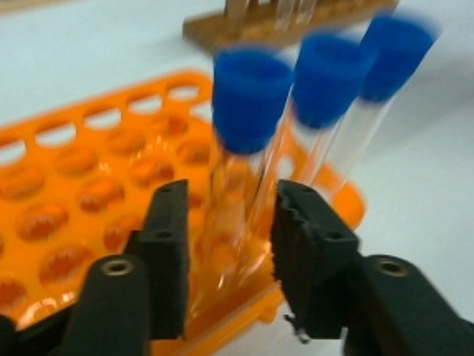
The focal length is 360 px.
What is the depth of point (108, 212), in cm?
13.0
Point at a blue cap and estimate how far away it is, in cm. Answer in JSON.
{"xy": [251, 75], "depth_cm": 6.9}
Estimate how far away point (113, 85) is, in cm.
27.3
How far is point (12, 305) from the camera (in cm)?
10.8
